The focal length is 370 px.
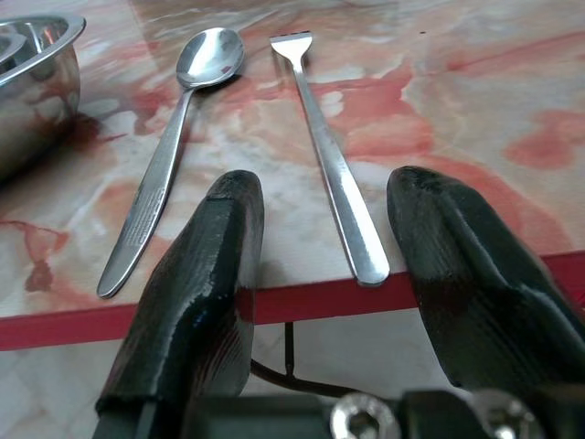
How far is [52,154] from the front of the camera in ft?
0.556

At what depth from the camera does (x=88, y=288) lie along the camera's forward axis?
0.107 meters

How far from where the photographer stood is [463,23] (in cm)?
21.6

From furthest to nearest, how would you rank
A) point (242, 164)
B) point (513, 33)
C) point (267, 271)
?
point (513, 33) → point (242, 164) → point (267, 271)

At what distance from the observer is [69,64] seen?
166 mm

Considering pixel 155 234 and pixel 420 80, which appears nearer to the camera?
pixel 155 234

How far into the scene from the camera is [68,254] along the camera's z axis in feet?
0.391

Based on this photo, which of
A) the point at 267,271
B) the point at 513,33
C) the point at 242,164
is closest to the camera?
the point at 267,271

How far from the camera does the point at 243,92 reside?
186 mm

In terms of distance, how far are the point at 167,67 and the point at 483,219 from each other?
0.219m

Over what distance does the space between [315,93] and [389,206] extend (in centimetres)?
8.6

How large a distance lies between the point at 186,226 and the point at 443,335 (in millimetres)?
57

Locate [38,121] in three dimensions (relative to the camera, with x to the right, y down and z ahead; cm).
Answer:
(-10.7, -3.9, 15.5)

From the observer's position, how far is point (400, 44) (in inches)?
8.05

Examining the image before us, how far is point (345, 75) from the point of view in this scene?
183 mm

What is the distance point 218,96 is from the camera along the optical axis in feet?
0.611

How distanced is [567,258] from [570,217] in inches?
0.55

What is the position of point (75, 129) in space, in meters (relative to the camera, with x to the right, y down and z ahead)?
(-0.110, -0.043, 0.186)

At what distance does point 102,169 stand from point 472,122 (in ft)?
0.488

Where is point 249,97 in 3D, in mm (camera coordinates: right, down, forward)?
(-21, -57, 180)

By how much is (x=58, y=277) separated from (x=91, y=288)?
0.048 ft

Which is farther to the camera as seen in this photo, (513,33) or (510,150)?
(513,33)
